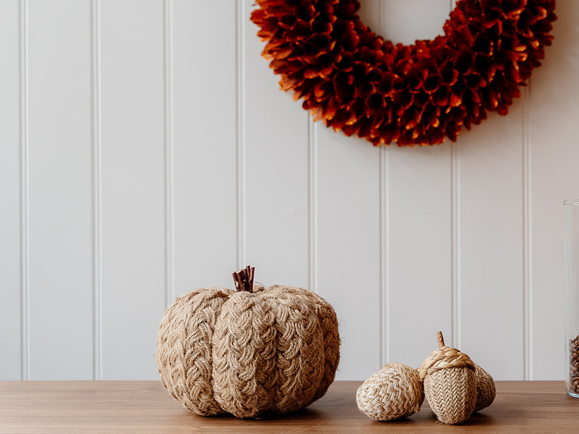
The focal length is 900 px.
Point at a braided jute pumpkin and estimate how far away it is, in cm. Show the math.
Location: (248, 349)
Edges: (156, 353), (340, 344)
Span in pixels = sqrt((340 - 156)**2 + (353 - 344)**2) = 184 px
Real span ~ 20.6 cm
Depth = focal length * real span / span in pixels = 900 * 20.6 / 184 = 100.8 cm
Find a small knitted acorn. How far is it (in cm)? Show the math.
Location: (450, 383)
Edges: (439, 332), (458, 422)
Span in pixels = sqrt((458 - 439)**2 + (422 - 332)**2) = 92 px
Real span ~ 10.4 cm
Depth = focal length * real span / span in pixels = 900 * 10.4 / 92 = 101.7 cm
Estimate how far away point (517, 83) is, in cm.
143.7
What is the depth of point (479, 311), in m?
1.476
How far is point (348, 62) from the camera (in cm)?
142.0
